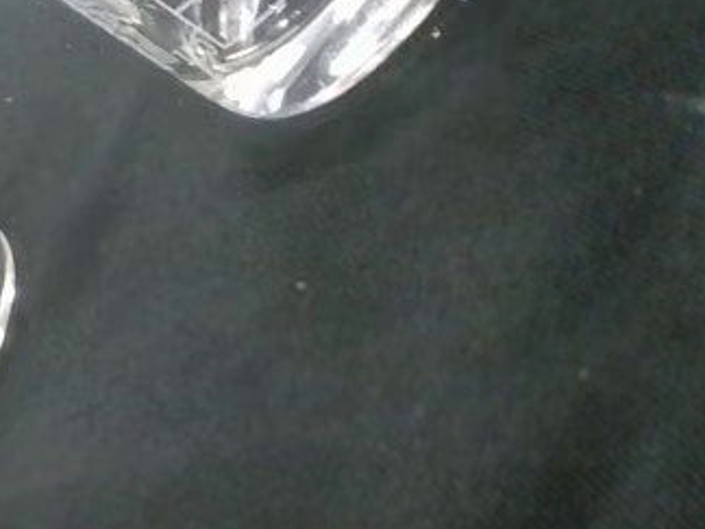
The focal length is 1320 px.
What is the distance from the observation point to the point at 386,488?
14.2 cm

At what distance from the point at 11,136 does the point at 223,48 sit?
11.9cm

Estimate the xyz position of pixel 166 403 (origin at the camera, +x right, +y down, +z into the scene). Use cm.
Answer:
(-2.6, 2.0, 18.4)

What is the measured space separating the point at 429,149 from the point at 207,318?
0.042 m

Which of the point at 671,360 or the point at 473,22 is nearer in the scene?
the point at 671,360

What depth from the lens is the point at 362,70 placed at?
184 millimetres

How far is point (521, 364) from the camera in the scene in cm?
13.6

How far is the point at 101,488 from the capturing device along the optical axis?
186 millimetres

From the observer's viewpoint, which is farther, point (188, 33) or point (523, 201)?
point (188, 33)

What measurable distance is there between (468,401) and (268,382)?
0.036 metres

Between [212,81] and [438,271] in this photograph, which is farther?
[212,81]

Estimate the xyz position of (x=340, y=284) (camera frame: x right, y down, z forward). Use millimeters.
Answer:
(-1, 2, 166)

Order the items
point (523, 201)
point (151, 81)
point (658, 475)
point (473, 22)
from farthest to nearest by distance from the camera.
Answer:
1. point (151, 81)
2. point (473, 22)
3. point (523, 201)
4. point (658, 475)

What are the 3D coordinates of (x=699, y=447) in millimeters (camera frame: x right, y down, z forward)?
(29, 16, 116)

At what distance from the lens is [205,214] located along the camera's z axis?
0.203 m

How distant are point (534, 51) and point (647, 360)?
0.163ft

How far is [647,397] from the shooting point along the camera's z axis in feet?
0.402

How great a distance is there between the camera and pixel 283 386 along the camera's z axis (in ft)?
0.541

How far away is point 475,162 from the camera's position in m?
0.158

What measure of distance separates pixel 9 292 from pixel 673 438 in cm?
15.4

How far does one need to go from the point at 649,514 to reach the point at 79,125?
0.564 ft

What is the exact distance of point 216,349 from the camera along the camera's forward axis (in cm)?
18.1

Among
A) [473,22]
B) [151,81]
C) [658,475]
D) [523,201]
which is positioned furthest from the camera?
[151,81]
